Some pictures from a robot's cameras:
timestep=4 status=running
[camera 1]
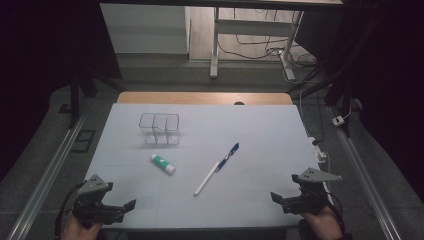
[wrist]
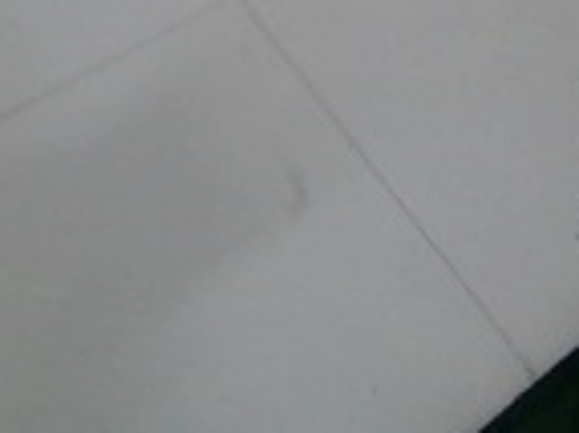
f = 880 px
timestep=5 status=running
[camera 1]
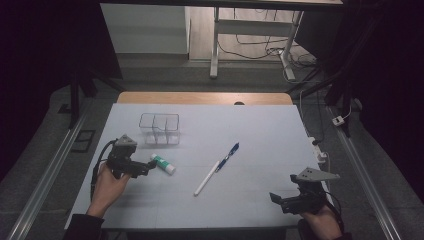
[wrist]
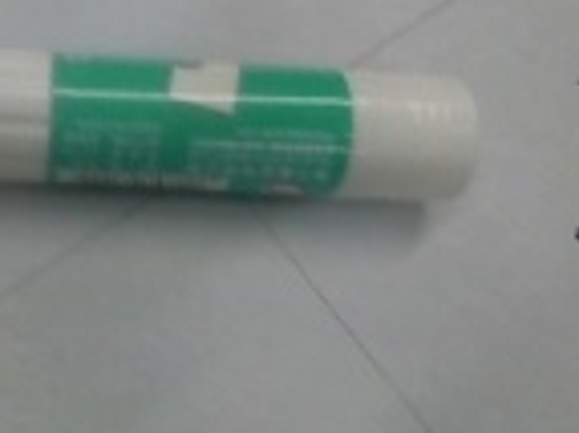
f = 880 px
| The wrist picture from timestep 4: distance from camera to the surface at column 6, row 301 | 6.4 inches. |
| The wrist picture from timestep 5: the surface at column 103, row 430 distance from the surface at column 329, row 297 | 2.0 inches. |
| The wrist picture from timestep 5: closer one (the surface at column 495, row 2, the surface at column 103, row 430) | The surface at column 103, row 430. |
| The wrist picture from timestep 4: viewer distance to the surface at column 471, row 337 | 7.8 inches. |
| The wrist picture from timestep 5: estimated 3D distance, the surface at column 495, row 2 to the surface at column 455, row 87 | 2.0 inches. |
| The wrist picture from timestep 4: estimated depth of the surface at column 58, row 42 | 7.3 inches. |
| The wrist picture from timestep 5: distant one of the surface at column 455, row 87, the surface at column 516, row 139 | The surface at column 516, row 139. |
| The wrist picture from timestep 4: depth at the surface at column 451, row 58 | 8.7 inches. |
